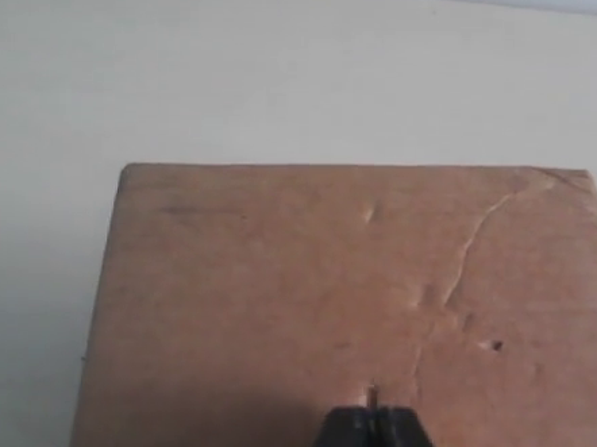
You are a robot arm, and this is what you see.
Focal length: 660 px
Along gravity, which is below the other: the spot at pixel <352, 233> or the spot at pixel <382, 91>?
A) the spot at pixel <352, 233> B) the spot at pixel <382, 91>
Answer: B
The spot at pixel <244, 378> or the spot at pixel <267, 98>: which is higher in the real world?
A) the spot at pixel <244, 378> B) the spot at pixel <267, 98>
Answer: A
